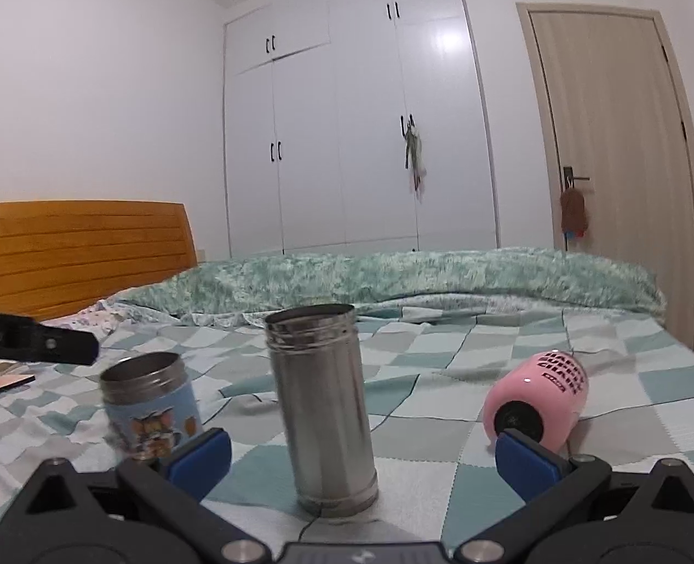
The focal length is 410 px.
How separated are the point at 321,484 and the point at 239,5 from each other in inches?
134.33

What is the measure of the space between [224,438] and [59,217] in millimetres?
1873

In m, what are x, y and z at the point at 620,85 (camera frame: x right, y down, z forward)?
(1.464, -1.150, 1.680)

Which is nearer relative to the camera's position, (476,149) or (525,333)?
(525,333)

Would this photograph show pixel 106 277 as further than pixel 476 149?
No

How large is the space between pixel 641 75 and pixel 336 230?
6.753 ft

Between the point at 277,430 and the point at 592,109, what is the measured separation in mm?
2231

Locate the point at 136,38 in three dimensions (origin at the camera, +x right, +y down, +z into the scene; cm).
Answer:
(-127.8, -153.0, 191.8)

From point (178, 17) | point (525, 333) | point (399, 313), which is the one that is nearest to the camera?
point (525, 333)

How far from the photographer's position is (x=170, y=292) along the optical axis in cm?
144.4

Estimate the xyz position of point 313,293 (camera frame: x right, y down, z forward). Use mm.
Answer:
(-97, 32, 1180)

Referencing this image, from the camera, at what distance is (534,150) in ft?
6.311

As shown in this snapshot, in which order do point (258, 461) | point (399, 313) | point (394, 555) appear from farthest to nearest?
point (399, 313), point (258, 461), point (394, 555)

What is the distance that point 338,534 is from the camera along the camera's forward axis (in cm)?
23.0

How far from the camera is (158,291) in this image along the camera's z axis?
1422 mm

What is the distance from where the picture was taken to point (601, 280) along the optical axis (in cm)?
87.6

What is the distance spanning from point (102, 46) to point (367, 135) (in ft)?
5.456

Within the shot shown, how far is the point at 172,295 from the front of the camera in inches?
56.33

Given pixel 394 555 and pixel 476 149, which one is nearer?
pixel 394 555

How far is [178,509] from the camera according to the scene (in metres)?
0.063

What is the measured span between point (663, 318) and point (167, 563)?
114.6 cm

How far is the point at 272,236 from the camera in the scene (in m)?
2.581

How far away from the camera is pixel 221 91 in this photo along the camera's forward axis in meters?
2.660
